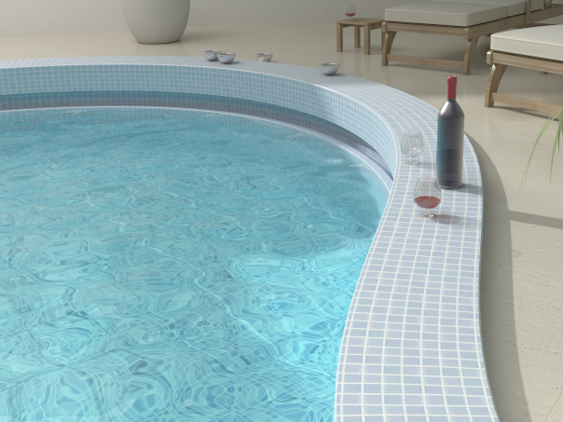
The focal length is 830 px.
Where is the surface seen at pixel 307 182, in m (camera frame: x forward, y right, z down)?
(4.43, 0.14, -0.16)

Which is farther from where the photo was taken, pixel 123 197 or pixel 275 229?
pixel 123 197

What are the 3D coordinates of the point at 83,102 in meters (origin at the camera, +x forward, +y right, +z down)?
(6.37, -1.53, -0.84)

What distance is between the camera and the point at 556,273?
8.69 feet

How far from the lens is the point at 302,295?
3143 millimetres

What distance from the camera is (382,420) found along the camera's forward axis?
5.91 ft

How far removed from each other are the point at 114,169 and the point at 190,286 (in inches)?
67.4

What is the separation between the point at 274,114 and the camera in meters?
5.79

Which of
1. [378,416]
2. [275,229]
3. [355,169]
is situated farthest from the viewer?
[355,169]

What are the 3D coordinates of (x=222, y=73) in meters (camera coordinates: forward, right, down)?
(5.86, -0.42, -0.99)

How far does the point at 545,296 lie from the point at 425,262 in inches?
14.5

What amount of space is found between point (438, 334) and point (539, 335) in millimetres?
333

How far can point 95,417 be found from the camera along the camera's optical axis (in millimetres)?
2446

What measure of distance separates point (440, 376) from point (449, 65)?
13.8 ft

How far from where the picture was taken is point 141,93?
630 centimetres

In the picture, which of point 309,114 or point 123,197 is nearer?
point 123,197

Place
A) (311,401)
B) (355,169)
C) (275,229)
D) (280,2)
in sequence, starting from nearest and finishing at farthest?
(311,401), (275,229), (355,169), (280,2)

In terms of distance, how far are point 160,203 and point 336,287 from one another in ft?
4.31

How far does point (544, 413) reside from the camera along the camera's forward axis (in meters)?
1.95

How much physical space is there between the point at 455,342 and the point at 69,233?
2243mm

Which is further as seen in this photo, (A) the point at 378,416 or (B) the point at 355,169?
(B) the point at 355,169

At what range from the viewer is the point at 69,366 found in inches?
107

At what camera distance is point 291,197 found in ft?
13.7
